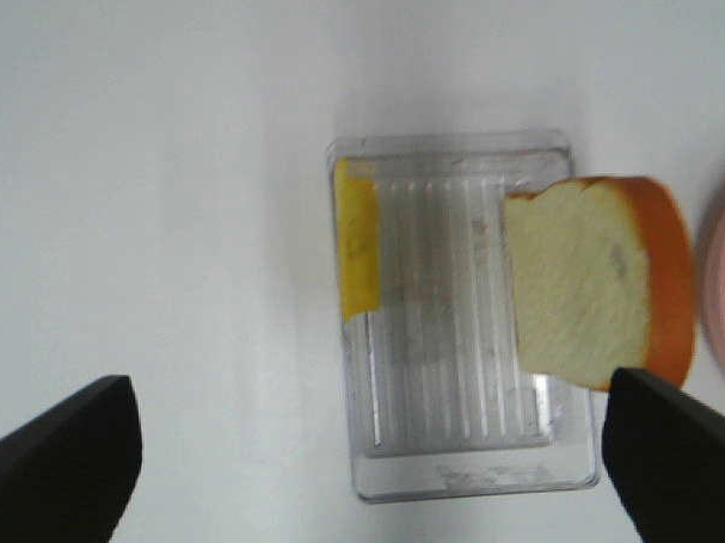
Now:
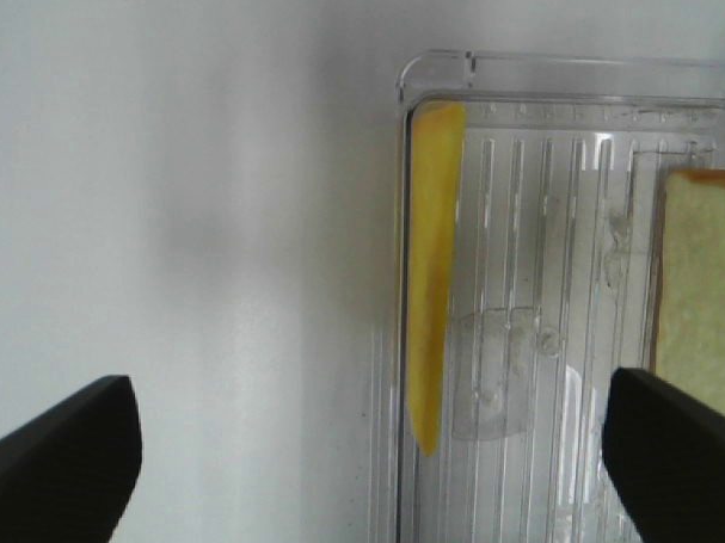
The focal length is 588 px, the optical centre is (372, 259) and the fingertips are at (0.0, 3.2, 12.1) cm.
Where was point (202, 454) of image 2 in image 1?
[236, 380]
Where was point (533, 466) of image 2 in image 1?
[446, 382]
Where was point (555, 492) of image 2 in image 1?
[462, 399]
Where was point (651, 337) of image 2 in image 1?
[511, 294]
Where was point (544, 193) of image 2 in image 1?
[430, 214]
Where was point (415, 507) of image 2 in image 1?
[373, 413]
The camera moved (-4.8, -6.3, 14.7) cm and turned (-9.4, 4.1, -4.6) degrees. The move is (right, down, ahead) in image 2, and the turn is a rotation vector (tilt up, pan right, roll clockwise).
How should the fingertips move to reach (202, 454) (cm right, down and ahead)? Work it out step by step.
Match in image 1: (236, 380)
Lens distortion: small
Corrected for the turn = (236, 380) rotated by (9.4, -4.1, 4.6) degrees = (188, 270)
Parallax in y = 270 - 454 = -184 px
Pixels from centre = 270 - 259 = 11 px
Depth = (focal length * move down - pixels from centre * move ahead) / parallax = (588 * (-6.3) - 11 * 14.7) / (-184) = (-3704.4 - 161.7) / (-184) = -3866.1 / (-184) = 21.0 cm
Right of the camera = (x - centre x) * depth / focal length = (202 - 372) * 21.0 / 588 = -6.1 cm
Down from the camera = (y - centre y) * depth / focal length = (454 - 259) * 21.0 / 588 = 7.0 cm
From the fingertips = (right, down, depth) - fingertips = (-6.1, 7.0, 21.0) - (0.0, 3.2, 12.1) = (-6.1, 3.8, 8.9) cm
If I closed now, would that point be between the fingertips? no
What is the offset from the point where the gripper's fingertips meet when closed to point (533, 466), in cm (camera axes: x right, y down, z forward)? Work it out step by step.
Match in image 1: (446, 382)
Lens distortion: small
Corrected for the turn = (446, 382) rotated by (9.4, -4.1, 4.6) degrees = (396, 287)
Parallax in y = 287 - 466 = -179 px
Pixels from centre = 287 - 259 = 28 px
Depth = (focal length * move down - pixels from centre * move ahead) / parallax = (588 * (-6.3) - 28 * 14.7) / (-179) = (-3704.4 - 411.6) / (-179) = -4116 / (-179) = 23.0 cm
Right of the camera = (x - centre x) * depth / focal length = (533 - 372) * 23.0 / 588 = 6.3 cm
Down from the camera = (y - centre y) * depth / focal length = (466 - 259) * 23.0 / 588 = 8.1 cm
From the fingertips = (right, down, depth) - fingertips = (6.3, 8.1, 23.0) - (0.0, 3.2, 12.1) = (6.3, 4.9, 10.9) cm
If I closed now, would that point be between the fingertips? no
